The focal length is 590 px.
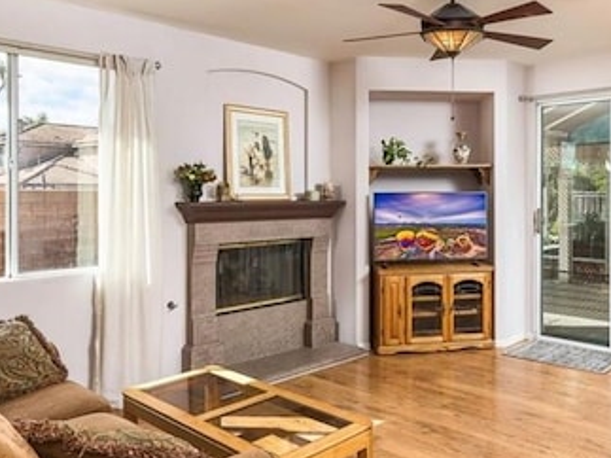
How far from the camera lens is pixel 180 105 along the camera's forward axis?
185 inches

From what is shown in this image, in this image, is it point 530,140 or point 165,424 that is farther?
point 530,140

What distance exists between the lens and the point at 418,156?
5.79 metres

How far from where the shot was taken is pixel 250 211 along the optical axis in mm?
5036

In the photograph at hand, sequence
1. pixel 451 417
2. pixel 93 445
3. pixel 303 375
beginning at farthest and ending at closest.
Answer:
pixel 303 375
pixel 451 417
pixel 93 445

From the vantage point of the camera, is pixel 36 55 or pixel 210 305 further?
pixel 210 305

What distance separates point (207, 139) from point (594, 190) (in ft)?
11.4

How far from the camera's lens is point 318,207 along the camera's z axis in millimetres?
5443

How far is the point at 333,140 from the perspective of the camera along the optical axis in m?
5.67

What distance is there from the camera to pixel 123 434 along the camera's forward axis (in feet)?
6.12

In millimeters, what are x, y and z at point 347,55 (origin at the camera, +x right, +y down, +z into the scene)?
(391, -1585, 5337)

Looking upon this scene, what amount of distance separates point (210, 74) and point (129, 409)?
8.82 feet

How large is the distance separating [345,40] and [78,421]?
10.5 ft

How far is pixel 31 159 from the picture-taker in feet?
13.5

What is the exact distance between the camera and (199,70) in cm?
479

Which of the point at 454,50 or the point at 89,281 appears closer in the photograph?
the point at 454,50

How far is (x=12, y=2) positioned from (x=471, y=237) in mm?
3933

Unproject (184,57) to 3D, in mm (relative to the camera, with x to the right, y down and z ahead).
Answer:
(-904, -1324, 4689)

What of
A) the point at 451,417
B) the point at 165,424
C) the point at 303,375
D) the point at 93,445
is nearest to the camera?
the point at 93,445

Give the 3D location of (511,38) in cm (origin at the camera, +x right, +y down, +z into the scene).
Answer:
(119, -110, 322)

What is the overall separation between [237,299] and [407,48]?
258 cm

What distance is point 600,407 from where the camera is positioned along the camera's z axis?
3.77m

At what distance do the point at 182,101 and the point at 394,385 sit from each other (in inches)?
106
